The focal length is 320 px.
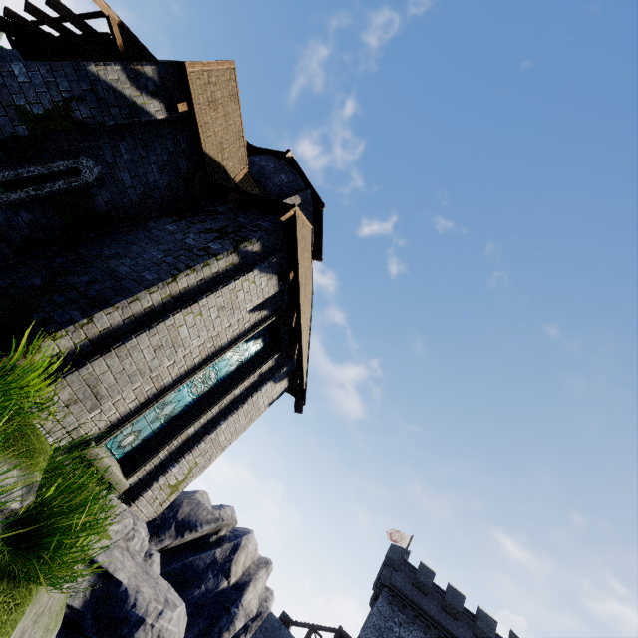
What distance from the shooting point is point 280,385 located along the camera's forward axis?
33.7 feet

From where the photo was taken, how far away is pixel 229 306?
23.1 feet

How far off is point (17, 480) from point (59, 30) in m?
9.51

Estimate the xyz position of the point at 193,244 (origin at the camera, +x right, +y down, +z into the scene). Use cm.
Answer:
(-269, -160, 686)

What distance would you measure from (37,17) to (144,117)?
9.86ft

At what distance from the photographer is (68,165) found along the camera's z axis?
20.8 ft

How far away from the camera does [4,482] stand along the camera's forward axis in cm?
282

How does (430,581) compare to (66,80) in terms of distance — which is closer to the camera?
(66,80)

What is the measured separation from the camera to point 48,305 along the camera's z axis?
5.18 metres

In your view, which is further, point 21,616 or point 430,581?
point 430,581

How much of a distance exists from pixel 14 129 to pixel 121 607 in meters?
7.86

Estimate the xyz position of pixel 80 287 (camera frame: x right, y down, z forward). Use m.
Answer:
(-4.17, -0.55, 5.58)

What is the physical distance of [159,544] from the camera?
7.81 meters

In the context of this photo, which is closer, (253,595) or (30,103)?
(30,103)

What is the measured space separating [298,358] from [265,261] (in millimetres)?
3860

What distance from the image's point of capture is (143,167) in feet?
24.7

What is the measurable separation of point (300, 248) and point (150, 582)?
7.46m

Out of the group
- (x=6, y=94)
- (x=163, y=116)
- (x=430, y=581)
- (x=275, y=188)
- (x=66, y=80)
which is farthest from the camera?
(x=430, y=581)

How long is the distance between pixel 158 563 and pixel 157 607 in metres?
2.27

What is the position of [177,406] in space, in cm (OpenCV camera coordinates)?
(-331, 205, 750)

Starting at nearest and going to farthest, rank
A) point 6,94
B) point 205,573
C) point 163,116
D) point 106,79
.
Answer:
point 6,94, point 106,79, point 163,116, point 205,573

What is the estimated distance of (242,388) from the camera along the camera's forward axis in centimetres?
901

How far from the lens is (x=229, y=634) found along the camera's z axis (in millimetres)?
7906
